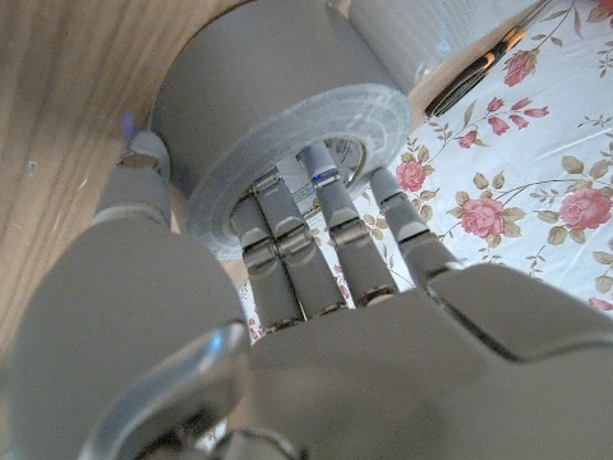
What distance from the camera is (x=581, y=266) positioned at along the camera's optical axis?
41.5 centimetres

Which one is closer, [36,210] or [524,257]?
[36,210]

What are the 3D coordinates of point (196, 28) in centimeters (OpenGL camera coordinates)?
(-4.5, 7.4, -11.3)

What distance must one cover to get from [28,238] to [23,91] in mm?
87

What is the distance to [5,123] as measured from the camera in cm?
9.2

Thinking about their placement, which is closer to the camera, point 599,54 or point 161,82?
point 161,82

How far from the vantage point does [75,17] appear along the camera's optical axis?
85 millimetres

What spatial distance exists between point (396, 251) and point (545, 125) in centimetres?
24.6

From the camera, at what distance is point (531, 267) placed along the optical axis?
0.437m

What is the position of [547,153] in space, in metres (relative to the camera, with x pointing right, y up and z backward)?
(0.320, 0.093, -0.426)

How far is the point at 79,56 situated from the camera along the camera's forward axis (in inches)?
3.67

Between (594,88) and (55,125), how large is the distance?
56.2cm

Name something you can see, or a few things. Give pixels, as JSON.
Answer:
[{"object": "duck tape", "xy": [275, 122]}]

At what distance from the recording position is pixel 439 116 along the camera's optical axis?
476 mm

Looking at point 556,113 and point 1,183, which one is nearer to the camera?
point 1,183

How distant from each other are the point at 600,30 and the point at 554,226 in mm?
225

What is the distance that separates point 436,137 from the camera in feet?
1.569

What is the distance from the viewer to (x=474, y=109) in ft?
1.502
